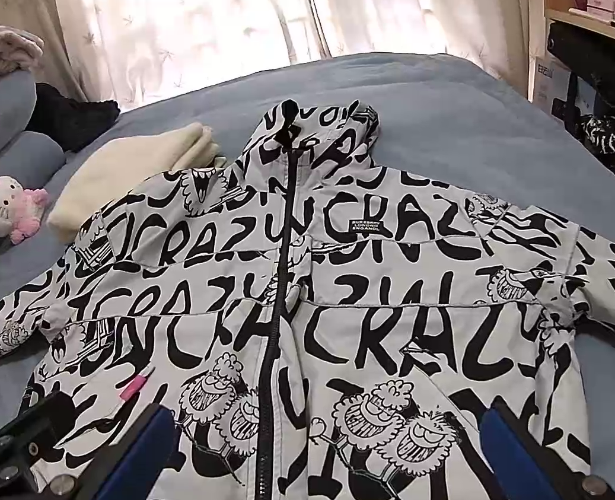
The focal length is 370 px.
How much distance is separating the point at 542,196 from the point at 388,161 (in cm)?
25.5

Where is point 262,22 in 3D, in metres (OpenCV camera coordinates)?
(-0.180, -0.875, 1.185)

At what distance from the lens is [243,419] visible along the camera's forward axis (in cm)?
26.5

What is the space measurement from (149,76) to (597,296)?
1572 millimetres

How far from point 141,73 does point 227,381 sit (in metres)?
1.441

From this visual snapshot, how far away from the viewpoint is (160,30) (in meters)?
1.169

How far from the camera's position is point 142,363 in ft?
1.162

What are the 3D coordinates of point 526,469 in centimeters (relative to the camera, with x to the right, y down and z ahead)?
(5.7, 5.5, 6.9)

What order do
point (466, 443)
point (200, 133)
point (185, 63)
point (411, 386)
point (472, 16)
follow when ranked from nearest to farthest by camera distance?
1. point (466, 443)
2. point (411, 386)
3. point (200, 133)
4. point (472, 16)
5. point (185, 63)

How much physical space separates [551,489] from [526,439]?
2.1 cm

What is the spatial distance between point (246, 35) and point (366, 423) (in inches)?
55.18

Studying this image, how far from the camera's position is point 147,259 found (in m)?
0.489

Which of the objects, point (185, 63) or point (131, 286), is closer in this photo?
point (131, 286)

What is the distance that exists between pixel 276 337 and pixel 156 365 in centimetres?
13.8

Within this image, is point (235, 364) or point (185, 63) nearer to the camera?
point (235, 364)

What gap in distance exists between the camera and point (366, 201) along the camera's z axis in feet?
1.649

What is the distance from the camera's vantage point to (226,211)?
1.816ft

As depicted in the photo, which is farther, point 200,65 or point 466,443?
point 200,65

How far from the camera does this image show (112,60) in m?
1.209

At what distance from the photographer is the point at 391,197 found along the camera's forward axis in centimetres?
51.1

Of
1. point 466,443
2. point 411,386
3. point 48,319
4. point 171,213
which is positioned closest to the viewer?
point 466,443

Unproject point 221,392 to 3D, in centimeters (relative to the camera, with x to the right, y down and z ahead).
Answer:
(-7.2, 11.5, 27.6)

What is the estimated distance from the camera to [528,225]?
0.402m
